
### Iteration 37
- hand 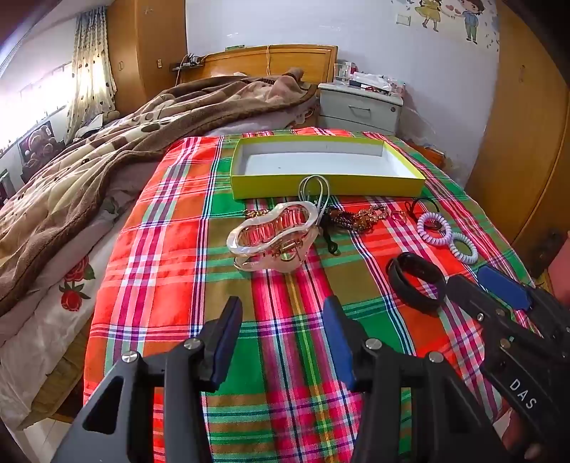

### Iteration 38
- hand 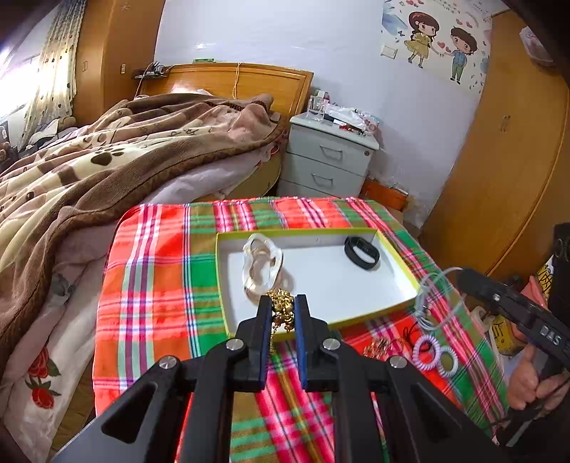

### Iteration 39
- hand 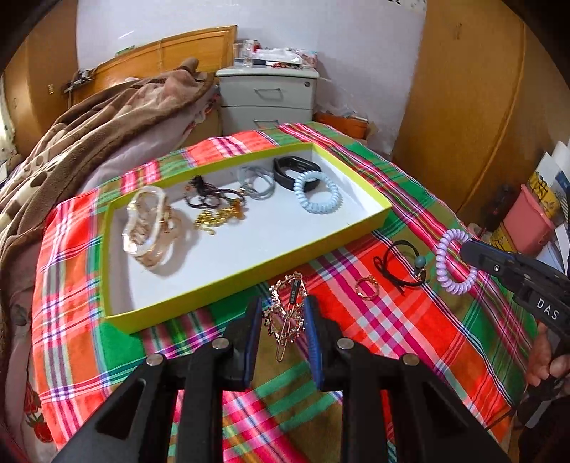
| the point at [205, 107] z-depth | 704 millimeters |
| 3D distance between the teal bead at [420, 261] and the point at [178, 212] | 261 millimeters |
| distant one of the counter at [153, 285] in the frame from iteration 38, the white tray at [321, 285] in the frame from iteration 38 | the white tray |
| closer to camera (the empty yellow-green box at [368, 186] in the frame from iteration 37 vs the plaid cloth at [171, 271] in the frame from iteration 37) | the plaid cloth |
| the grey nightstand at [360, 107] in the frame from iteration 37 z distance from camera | 810 millimeters |
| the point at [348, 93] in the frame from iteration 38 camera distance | 1059 millimeters |
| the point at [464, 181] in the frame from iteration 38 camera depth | 891 millimeters |
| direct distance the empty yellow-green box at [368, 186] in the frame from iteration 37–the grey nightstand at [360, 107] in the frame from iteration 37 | 808 millimeters |
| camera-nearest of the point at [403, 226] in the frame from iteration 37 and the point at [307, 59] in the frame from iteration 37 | the point at [403, 226] in the frame from iteration 37 |
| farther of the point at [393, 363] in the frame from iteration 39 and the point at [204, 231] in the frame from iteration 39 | the point at [204, 231] in the frame from iteration 39 |
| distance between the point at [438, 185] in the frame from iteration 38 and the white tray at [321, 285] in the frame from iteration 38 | 1408 millimeters |
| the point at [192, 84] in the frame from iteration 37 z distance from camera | 1078 millimeters |
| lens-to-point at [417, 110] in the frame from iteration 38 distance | 961 millimeters |
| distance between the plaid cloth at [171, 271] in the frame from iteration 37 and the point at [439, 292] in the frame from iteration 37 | 261 millimeters |
